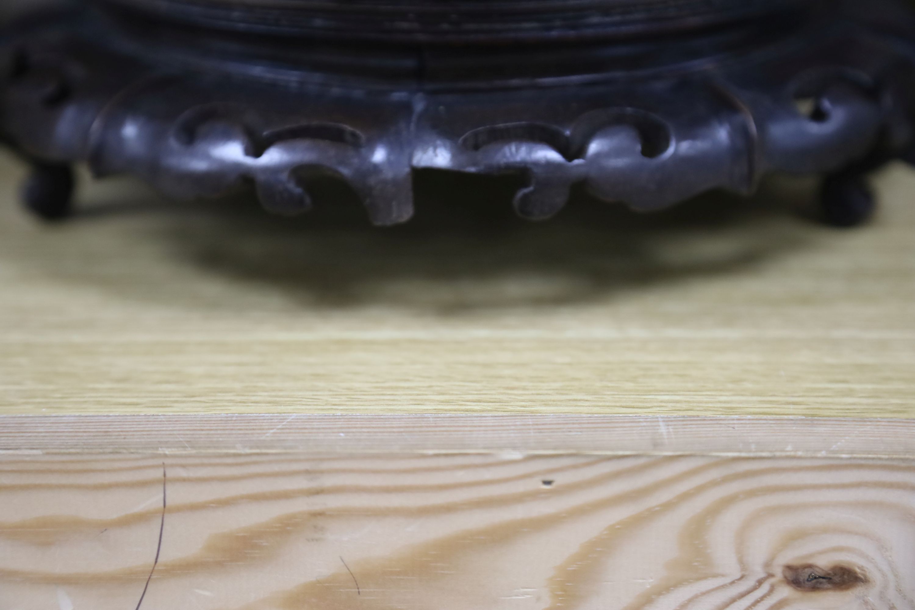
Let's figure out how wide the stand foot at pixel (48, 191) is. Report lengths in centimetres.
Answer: 1.6 cm
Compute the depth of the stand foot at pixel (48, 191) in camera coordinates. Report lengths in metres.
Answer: 0.369 m
